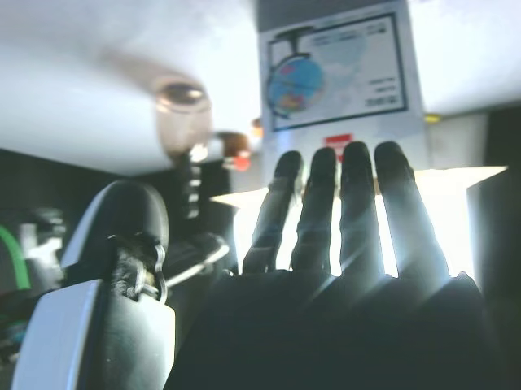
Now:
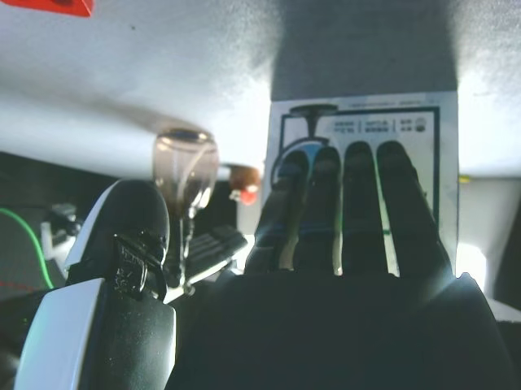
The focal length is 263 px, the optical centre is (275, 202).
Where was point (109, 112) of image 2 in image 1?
[114, 70]
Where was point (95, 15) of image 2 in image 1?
out of view
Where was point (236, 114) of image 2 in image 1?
[225, 54]
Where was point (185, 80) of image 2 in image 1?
[181, 17]
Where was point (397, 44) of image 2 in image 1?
out of view
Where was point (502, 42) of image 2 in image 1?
out of view
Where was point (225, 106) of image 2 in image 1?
[215, 45]
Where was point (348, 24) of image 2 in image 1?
out of view
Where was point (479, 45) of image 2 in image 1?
out of view
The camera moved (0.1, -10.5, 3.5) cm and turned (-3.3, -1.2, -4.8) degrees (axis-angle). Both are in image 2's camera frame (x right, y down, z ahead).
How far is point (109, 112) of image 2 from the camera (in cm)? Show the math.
Same point in image 1: (114, 70)
Lens distortion: small
With the camera's turn undone = (114, 70) rotated by (3.3, 1.2, 4.8) degrees = (129, 39)
Disparity in y = 39 - 112 = -73 px
Pixels from centre = 39 - 202 = -163 px
Depth = (focal length * move down - pixels from centre * move ahead) / disparity = (263 * (-10.5) - (-163) * 3.5) / (-73) = (-2761.5 - (-570.5)) / (-73) = -2191 / (-73) = 30.0 cm
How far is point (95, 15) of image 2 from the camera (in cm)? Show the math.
Same point in image 1: out of view, so can't triangulate
Depth ~ 15.4 cm
